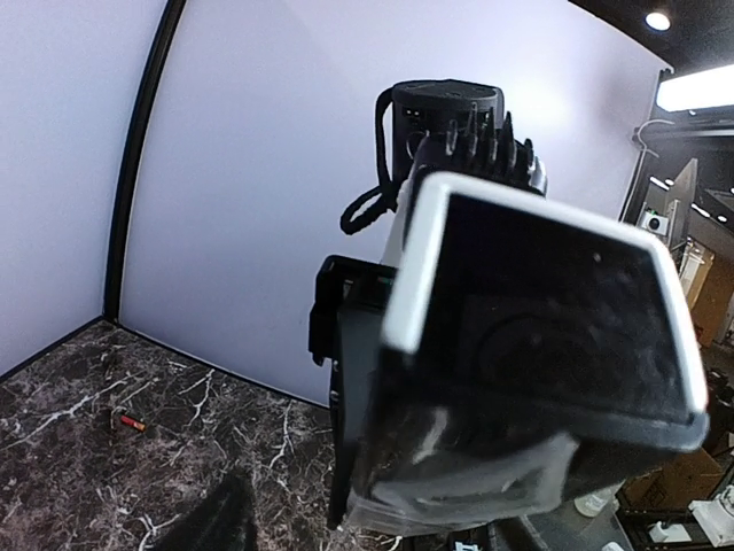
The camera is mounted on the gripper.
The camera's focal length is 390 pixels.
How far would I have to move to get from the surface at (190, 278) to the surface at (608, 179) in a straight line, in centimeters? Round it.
89
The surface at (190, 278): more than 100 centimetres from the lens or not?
No.
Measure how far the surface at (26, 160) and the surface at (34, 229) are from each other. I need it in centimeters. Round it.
13
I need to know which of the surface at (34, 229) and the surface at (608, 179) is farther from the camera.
surface at (608, 179)
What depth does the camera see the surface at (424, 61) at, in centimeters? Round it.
64
